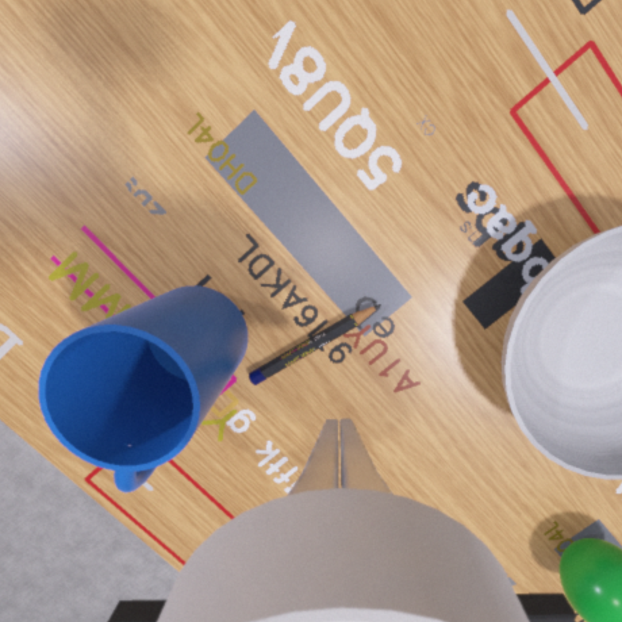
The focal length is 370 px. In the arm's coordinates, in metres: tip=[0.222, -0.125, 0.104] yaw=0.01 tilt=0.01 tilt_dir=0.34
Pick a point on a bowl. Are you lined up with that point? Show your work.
Bowl: at (619, 352)
Spot straight below the gripper: (337, 359)
Gap right in the image ≈ 0.196 m
Gap up in the image ≈ 0.002 m
Image right, in the arm's axes = (cos(yaw), sin(yaw)) = (cos(0.01), sin(0.01)) = (1.000, 0.010)
Image up, in the arm's axes = (-sin(yaw), cos(yaw)) = (-0.010, 1.000)
Move = gap right × image right + gap up × image up = 0.196 × (1.000, 0.010) + 0.002 × (-0.010, 1.000) = (0.196, 0.004) m
New position = tip + move = (0.222, -0.125) + (0.196, 0.004) = (0.418, -0.121) m
Distance to move = √(0.196² + 0.004²) = 0.196 m
Lined up (within 0.02 m)? 0.196 ≥ 0.02, so no
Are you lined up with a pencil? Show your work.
Pencil: at (310, 345)
Spot straight below the gripper: (337, 359)
Gap right in the image ≈ -0.018 m
Gap up in the image ≈ 0.014 m
Image right, in the arm's axes = (cos(yaw), sin(yaw)) = (cos(0.01), sin(0.01)) = (1.000, 0.010)
Image up, in the arm's axes = (-sin(yaw), cos(yaw)) = (-0.010, 1.000)
Move = gap right × image right + gap up × image up = -0.018 × (1.000, 0.010) + 0.014 × (-0.010, 1.000) = (-0.018, 0.014) m
New position = tip + move = (0.222, -0.125) + (-0.018, 0.014) = (0.204, -0.111) m
Distance to move = √((-0.018)² + 0.014²) = 0.023 m
Lined up (within 0.02 m)? 0.023 ≥ 0.02, so no
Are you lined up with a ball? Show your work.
Ball: at (607, 588)
Spot straight below the gripper: (337, 359)
Gap right in the image ≈ 0.177 m
Gap up in the image ≈ -0.148 m
Image right, in the arm's axes = (cos(yaw), sin(yaw)) = (cos(0.01), sin(0.01)) = (1.000, 0.010)
Image up, in the arm's axes = (-sin(yaw), cos(yaw)) = (-0.010, 1.000)
Move = gap right × image right + gap up × image up = 0.177 × (1.000, 0.010) + (-0.148) × (-0.010, 1.000) = (0.178, -0.146) m
New position = tip + move = (0.222, -0.125) + (0.178, -0.146) = (0.400, -0.271) m
Distance to move = √(0.178² + (-0.146)²) = 0.230 m
Lined up (within 0.02 m)? 0.230 ≥ 0.02, so no
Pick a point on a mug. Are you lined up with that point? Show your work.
Mug: at (138, 384)
Spot straight below the gripper: (337, 359)
Gap right in the image ≈ -0.121 m
Gap up in the image ≈ 0.000 m
Image right, in the arm's axes = (cos(yaw), sin(yaw)) = (cos(0.01), sin(0.01)) = (1.000, 0.010)
Image up, in the arm's axes = (-sin(yaw), cos(yaw)) = (-0.010, 1.000)
Move = gap right × image right + gap up × image up = -0.121 × (1.000, 0.010) + 0.000 × (-0.010, 1.000) = (-0.121, -0.001) m
New position = tip + move = (0.222, -0.125) + (-0.121, -0.001) = (0.101, -0.126) m
Distance to move = √((-0.121)² + (-0.001)²) = 0.121 m
Lined up (within 0.02 m)? 0.121 ≥ 0.02, so no
